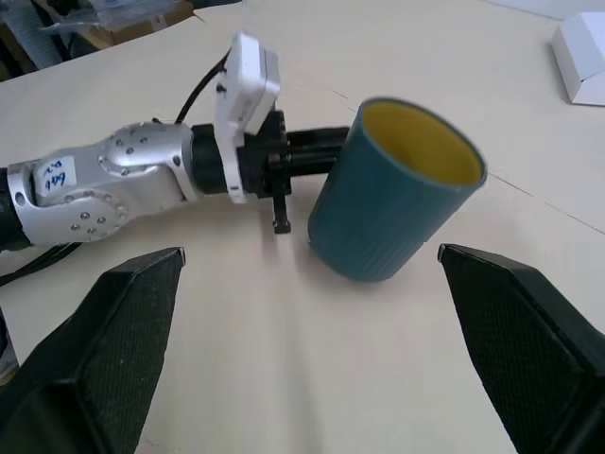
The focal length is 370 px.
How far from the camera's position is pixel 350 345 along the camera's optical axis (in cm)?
26.0

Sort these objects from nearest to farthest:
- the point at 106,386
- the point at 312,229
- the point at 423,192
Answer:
the point at 106,386 → the point at 423,192 → the point at 312,229

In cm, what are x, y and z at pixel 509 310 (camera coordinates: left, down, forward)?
(-4.1, 1.6, 7.2)

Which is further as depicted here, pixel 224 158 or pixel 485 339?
pixel 224 158

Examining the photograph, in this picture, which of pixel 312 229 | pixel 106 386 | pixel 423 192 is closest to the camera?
pixel 106 386

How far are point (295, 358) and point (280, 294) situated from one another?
0.169 ft

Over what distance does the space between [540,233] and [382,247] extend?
19.0 cm

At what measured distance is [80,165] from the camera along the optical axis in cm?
23.9

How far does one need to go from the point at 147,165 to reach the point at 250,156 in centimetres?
6.6

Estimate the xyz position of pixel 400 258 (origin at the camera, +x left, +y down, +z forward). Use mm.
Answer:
(-67, 21, 244)

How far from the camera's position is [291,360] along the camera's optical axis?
257 mm

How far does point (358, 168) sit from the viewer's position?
21.1 cm

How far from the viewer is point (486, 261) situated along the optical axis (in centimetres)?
8.1

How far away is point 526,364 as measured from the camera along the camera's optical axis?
6.7 cm

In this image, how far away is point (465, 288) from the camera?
0.090 metres

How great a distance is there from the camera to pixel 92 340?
60mm

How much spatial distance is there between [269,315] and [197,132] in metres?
0.142

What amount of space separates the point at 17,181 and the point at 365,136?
217 millimetres

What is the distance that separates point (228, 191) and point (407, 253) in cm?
13.3

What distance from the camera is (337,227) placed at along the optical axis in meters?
0.244

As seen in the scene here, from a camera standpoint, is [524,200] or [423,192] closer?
[423,192]

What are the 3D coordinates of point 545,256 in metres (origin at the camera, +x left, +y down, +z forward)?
(-0.211, 0.025, 0.313)

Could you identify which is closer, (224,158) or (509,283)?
(509,283)
